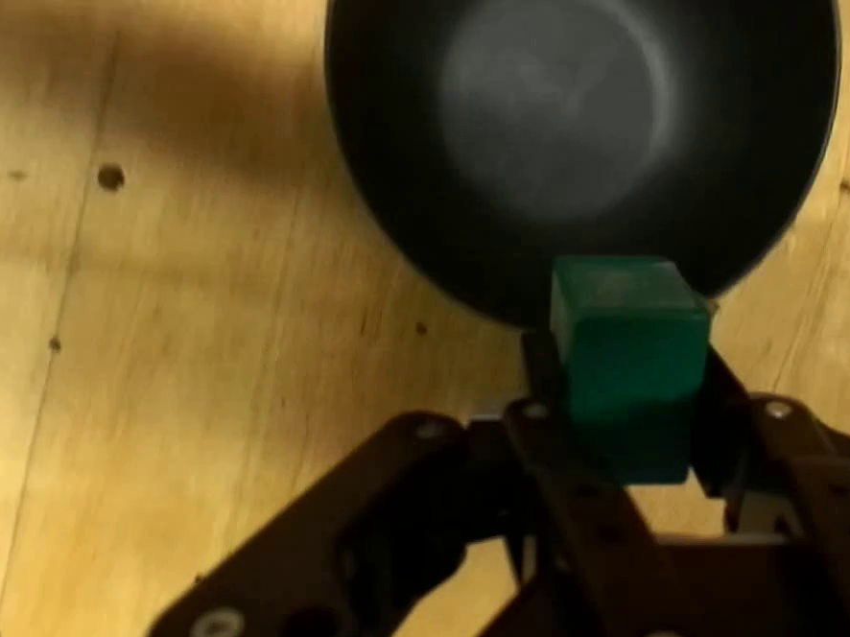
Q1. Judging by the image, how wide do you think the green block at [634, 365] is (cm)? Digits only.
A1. 2.8

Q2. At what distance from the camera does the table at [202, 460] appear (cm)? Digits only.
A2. 29.2

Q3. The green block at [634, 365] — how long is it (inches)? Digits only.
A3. 2.0

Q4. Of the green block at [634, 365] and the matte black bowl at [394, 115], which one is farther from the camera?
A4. matte black bowl

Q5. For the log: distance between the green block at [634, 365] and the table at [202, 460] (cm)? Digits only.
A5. 21.8

